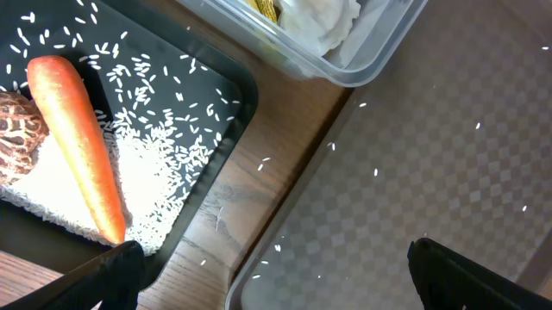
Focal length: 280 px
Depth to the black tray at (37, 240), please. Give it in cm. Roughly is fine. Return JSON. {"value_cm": 21}
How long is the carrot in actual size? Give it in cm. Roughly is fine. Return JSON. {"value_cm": 13}
